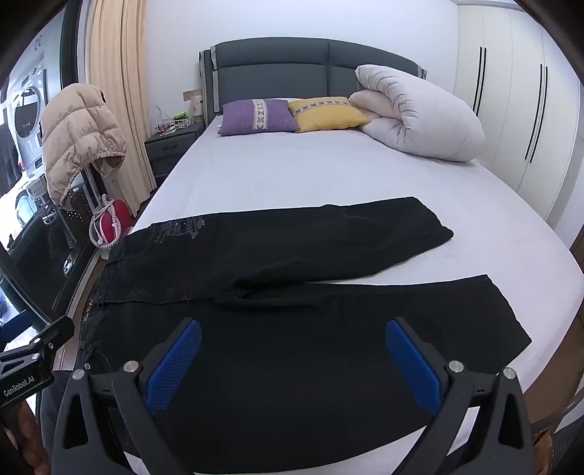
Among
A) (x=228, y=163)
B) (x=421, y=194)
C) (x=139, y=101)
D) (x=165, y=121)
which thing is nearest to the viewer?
(x=421, y=194)

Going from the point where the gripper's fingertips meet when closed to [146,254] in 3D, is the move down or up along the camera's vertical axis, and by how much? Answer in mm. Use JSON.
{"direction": "up", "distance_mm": 36}

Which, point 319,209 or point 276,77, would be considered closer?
point 319,209

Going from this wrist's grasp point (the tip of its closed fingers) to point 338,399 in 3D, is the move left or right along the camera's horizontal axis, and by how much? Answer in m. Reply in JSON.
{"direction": "right", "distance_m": 0.049}

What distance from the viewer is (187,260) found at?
13.93 inches

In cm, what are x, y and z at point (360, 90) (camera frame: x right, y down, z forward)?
(46.2, -111.0, 118.8)

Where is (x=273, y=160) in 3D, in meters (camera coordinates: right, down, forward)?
(-0.065, -0.325, 0.741)

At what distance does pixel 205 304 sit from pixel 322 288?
16.4 cm

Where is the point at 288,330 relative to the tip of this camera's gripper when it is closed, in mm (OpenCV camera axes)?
(-6, 59, 139)

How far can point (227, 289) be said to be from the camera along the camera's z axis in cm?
29.8

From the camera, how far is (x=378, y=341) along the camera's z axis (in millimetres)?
256

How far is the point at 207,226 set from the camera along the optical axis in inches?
16.64

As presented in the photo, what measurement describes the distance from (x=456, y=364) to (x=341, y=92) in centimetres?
210.2

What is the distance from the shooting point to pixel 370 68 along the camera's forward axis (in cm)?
92.6

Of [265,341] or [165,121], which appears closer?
[265,341]

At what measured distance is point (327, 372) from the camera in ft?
0.754

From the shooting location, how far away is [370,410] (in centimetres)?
19.2

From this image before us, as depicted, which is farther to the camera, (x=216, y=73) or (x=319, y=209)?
(x=216, y=73)

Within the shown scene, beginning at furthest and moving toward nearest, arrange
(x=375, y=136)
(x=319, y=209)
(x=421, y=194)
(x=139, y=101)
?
(x=139, y=101), (x=375, y=136), (x=421, y=194), (x=319, y=209)

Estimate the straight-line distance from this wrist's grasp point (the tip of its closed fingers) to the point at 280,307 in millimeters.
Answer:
165

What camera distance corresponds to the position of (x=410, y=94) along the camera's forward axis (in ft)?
2.388

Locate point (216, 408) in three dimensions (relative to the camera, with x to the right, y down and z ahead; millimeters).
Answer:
(-82, 167, 191)

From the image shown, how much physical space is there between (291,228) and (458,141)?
105.3cm

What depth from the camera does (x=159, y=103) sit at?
4.803ft

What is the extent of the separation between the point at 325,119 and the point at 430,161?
614 millimetres

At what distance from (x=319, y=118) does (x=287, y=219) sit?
96.3 centimetres

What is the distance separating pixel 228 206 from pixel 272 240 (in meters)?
0.196
